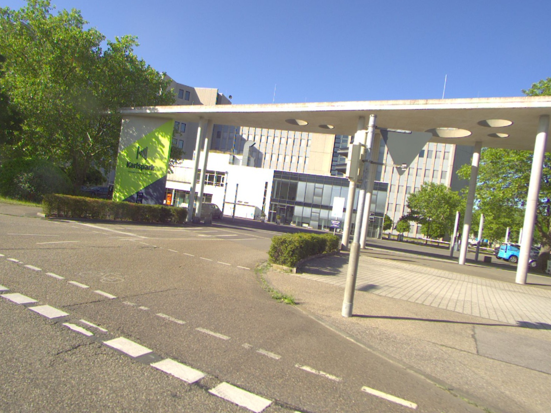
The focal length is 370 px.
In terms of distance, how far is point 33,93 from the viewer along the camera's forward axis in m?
25.8

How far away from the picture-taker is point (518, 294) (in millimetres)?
14668

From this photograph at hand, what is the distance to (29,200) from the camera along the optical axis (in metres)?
23.4

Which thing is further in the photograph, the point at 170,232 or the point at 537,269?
the point at 537,269

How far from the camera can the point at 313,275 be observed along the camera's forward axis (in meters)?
10.8

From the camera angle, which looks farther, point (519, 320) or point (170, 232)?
point (170, 232)

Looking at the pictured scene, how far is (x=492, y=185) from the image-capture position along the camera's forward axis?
30465 mm

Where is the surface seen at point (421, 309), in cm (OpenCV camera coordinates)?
(301, 207, 786)

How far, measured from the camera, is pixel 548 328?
7.99m

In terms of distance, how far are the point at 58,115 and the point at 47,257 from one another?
98.4 feet

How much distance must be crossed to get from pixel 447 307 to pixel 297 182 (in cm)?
4840

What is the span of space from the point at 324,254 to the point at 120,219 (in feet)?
38.2

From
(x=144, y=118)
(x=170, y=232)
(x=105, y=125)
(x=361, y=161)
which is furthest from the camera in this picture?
(x=105, y=125)

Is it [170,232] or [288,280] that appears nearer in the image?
[288,280]

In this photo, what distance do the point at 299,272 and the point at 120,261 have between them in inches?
196

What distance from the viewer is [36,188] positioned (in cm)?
2165

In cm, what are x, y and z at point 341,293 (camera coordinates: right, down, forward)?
(148, 190, 842)

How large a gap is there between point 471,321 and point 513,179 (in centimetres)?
2675

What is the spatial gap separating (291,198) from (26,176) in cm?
4691

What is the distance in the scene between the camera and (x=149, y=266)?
8.39 m

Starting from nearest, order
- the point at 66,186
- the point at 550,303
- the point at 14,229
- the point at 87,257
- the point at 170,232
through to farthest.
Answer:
the point at 87,257 < the point at 14,229 < the point at 550,303 < the point at 170,232 < the point at 66,186

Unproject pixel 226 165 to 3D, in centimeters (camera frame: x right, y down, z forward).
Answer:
(-793, -641, 5904)

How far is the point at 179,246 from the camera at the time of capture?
13486 mm
